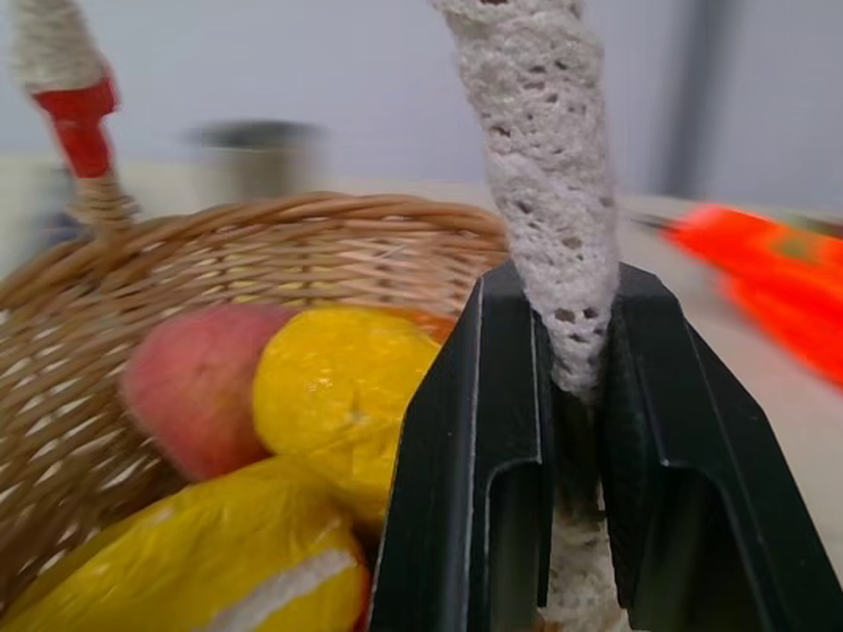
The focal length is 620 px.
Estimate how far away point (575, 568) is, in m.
0.08
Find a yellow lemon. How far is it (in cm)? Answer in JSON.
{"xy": [341, 390], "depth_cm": 16.5}
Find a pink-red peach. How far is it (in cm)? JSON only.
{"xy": [196, 380], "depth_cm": 18.7}
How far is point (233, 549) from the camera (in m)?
0.15
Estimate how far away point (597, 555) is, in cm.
7.8
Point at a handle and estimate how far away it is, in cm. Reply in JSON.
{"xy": [514, 66], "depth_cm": 6.3}
